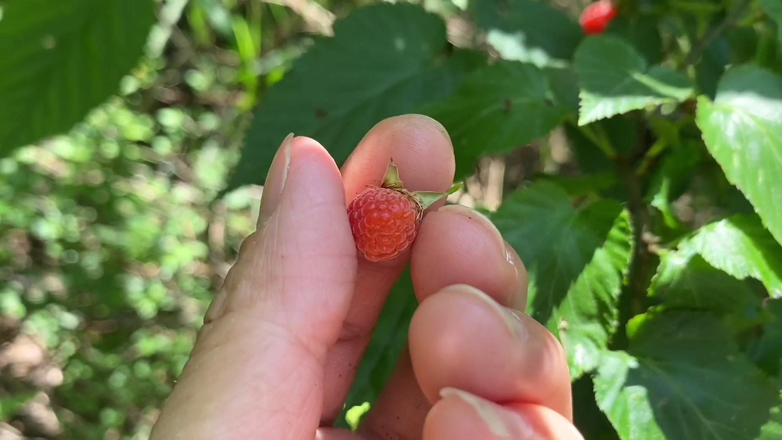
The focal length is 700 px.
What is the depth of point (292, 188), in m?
0.12
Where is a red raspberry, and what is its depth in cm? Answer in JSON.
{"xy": [389, 216], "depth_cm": 12.2}
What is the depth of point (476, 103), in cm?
16.4
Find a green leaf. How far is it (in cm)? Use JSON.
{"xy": [570, 265], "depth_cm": 14.5}
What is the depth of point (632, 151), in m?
0.18
